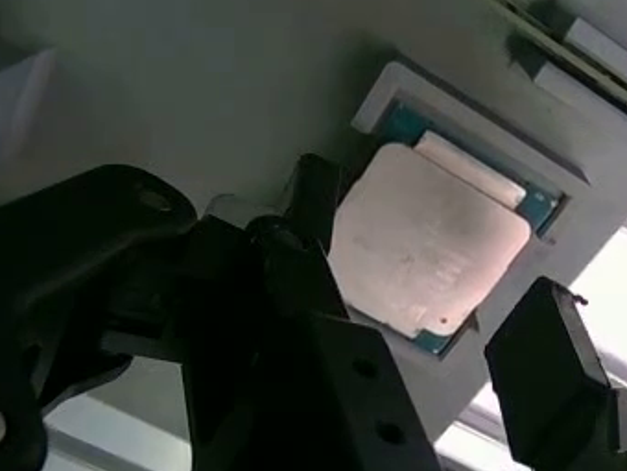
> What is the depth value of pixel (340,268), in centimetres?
~18.1 centimetres
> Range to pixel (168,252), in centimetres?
~10.8 centimetres
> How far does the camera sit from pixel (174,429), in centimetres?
~22.7 centimetres
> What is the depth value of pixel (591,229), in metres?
~0.185 metres
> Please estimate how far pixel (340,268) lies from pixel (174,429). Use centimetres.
~8.5 centimetres
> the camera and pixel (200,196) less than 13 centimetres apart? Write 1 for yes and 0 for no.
0
